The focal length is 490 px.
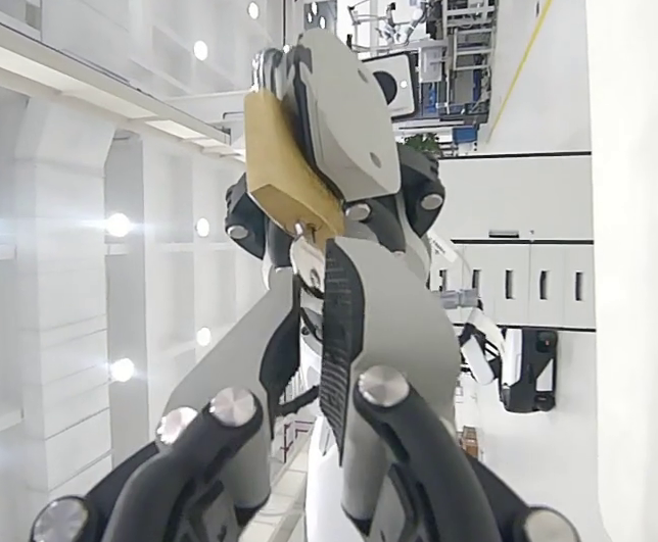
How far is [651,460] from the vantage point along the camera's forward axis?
388mm

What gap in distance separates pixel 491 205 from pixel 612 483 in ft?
5.333

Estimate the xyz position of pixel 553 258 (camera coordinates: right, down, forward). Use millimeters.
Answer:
(888, -50, 1987)

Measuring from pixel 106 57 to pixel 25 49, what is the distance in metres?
1.427

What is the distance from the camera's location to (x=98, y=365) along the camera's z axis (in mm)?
4097

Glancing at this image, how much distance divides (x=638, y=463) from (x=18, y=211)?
4.078 metres

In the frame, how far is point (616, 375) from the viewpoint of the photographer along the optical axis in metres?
0.457

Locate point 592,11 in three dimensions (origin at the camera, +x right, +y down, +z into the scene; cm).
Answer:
(25.3, -24.8, 47.9)

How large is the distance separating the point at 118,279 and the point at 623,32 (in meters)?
4.756

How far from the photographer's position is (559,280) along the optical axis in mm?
1998

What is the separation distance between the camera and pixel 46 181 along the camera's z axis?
3590mm

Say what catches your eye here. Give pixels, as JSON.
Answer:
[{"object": "small silver key", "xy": [311, 262]}, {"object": "padlock", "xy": [283, 155]}]

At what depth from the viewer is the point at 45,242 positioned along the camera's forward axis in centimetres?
359.4

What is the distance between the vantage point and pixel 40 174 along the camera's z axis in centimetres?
353.3

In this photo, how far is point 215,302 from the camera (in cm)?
589.2
